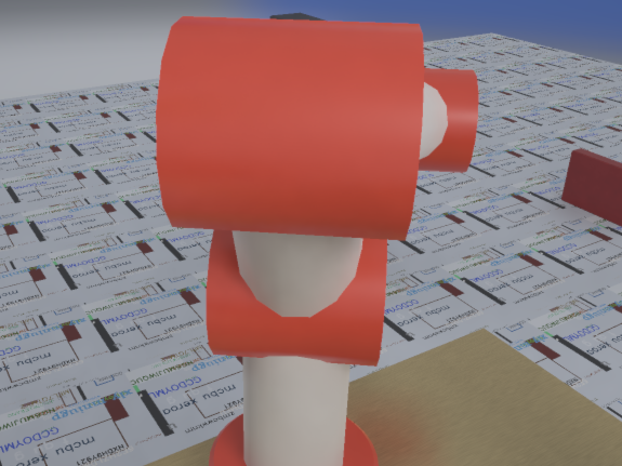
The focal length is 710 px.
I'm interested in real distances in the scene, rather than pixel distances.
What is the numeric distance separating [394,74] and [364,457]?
36.9 cm

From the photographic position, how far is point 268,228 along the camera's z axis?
337 mm

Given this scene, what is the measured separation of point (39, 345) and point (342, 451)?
67.33 inches

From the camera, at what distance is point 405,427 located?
2.156ft

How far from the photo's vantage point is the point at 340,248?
0.39 metres

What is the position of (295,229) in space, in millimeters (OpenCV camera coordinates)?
(-7, -2, 336)

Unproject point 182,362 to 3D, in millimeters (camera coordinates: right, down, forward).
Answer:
(-368, 371, 2000)

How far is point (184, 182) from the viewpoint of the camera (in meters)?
0.31

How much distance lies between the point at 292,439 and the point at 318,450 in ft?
0.08

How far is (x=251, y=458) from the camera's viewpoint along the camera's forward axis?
542 millimetres

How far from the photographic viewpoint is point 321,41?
12.30 inches

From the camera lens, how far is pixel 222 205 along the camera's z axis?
1.049ft

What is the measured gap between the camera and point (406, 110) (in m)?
0.30

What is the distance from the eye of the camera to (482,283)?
96.63 inches

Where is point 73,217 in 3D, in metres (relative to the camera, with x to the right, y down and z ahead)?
(-0.956, -0.061, 2.788)

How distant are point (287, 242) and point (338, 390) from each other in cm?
17.9

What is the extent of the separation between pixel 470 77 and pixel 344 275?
35.4 cm
